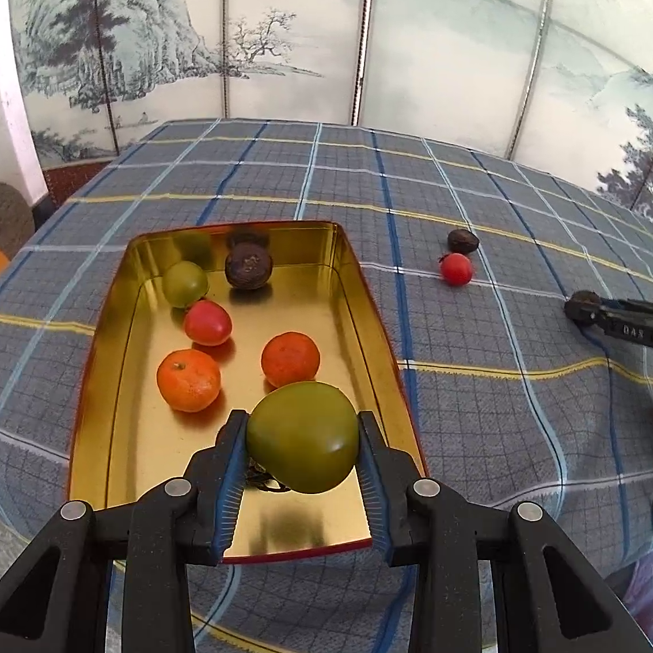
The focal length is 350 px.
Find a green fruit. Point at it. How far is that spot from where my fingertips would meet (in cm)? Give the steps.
Where the fingertips would meet: pixel (299, 420), depth ≈ 13.1 cm
Green fruit: pixel (303, 432), depth ≈ 10.3 cm
Forward = object depth - fingertip depth = 10.3 - 13.1 = -2.8 cm
Right of the fingertips ≈ 0.1 cm
Down from the fingertips ≈ -0.3 cm
Distance = sqrt(forward^2 + right^2 + down^2) = sqrt((-2.8)^2 + 0.1^2 + (-0.3)^2) = 2.8 cm
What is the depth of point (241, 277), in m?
0.28
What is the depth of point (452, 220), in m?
0.40
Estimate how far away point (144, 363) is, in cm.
24.3
